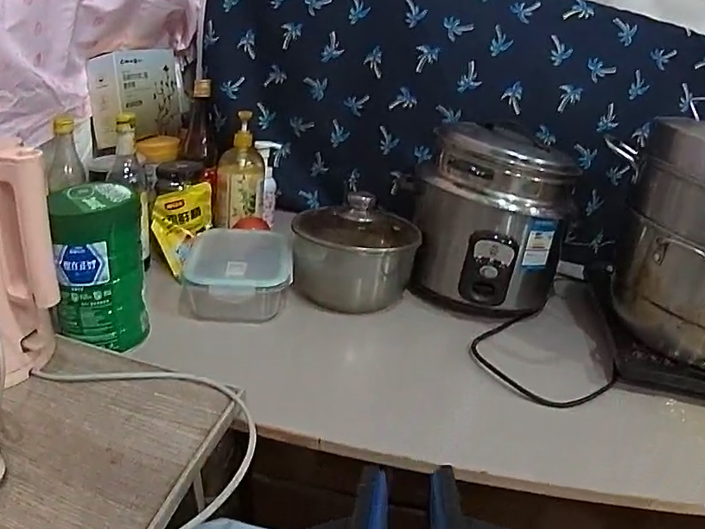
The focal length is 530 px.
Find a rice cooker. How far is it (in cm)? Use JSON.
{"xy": [495, 200], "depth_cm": 70.2}
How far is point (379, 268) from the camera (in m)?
0.713
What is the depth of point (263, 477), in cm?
61.4
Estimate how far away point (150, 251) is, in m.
0.782
